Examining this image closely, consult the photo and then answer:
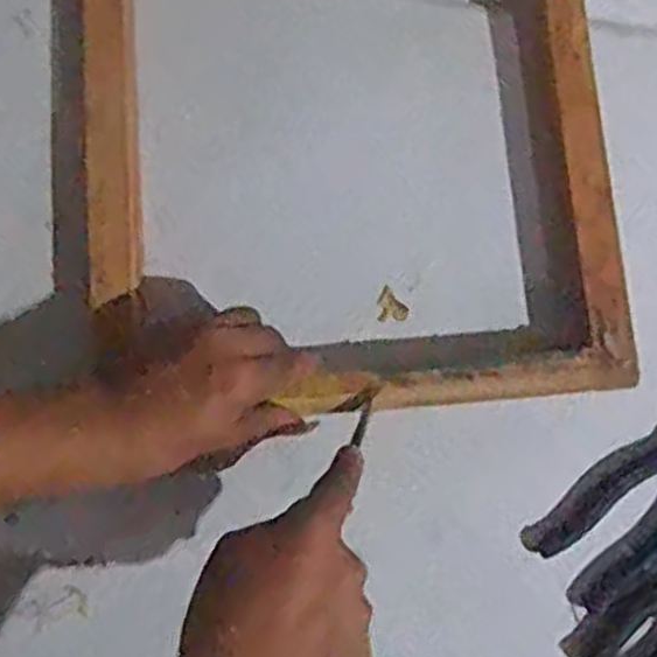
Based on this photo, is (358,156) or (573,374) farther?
(358,156)

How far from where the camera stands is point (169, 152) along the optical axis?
608 mm

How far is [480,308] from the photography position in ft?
1.966

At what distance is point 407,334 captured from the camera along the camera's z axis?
0.599 meters

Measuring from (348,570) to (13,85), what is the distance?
0.413 m

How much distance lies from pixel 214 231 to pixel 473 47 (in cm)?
23.6

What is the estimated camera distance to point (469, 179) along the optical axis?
60.9 cm

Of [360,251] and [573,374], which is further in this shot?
[360,251]

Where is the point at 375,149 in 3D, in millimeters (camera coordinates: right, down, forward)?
(35, -133, 618)

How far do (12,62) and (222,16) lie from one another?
0.155 metres

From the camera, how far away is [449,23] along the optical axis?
1.991ft

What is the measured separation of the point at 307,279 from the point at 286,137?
0.108 m

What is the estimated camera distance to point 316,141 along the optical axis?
61.9 cm

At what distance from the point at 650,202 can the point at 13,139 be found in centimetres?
47.0

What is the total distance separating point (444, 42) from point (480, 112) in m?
0.060

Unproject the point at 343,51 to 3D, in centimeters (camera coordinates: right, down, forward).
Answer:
(1.1, -20.7, 61.4)

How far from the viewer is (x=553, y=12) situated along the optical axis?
56.9 centimetres

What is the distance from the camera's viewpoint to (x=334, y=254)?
61.3 centimetres

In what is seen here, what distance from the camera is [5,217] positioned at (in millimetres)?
611

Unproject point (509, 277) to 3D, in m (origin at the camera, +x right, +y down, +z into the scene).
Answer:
(0.129, -0.037, 0.600)

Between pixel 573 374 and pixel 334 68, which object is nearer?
pixel 573 374
